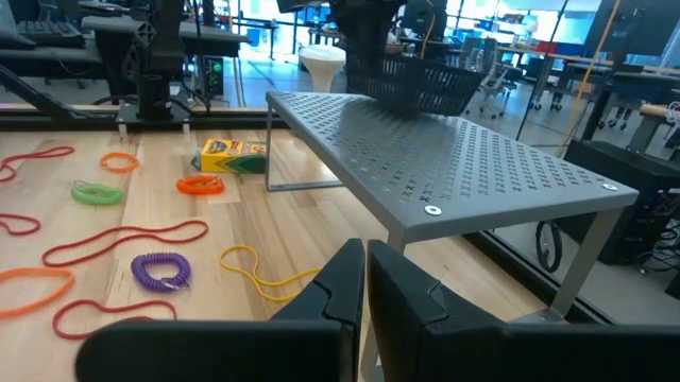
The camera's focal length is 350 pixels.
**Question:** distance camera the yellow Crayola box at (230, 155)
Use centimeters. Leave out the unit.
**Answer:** 51.7

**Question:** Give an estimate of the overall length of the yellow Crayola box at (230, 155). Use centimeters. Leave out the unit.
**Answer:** 9.3

